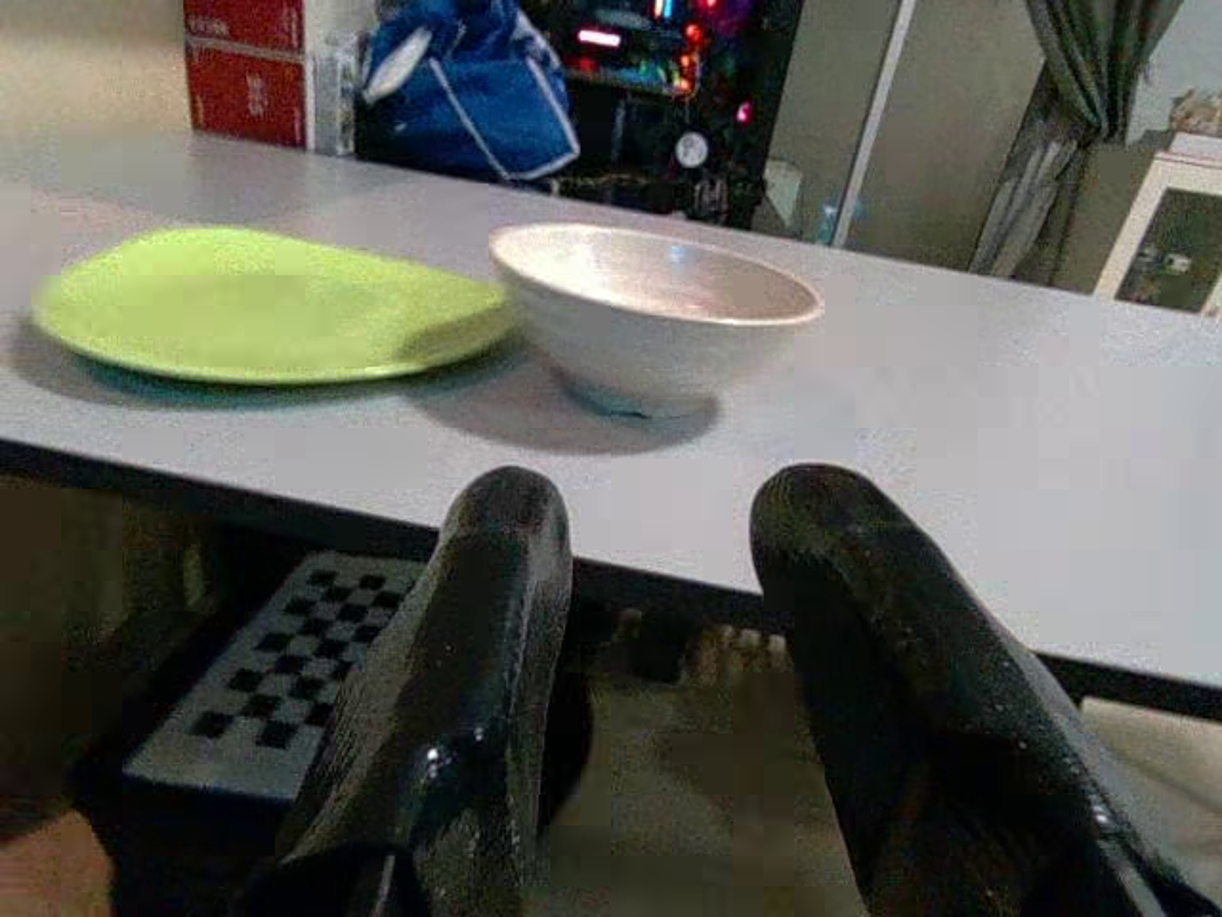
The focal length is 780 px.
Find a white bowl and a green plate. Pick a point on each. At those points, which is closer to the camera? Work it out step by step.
White bowl: pixel (646, 319), depth ≈ 30.4 cm
Green plate: pixel (138, 291), depth ≈ 40.9 cm
Compare the depths: 30.4 < 40.9
Closer: white bowl
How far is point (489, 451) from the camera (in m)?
0.317
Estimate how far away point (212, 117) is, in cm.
98.6
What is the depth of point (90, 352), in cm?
31.5
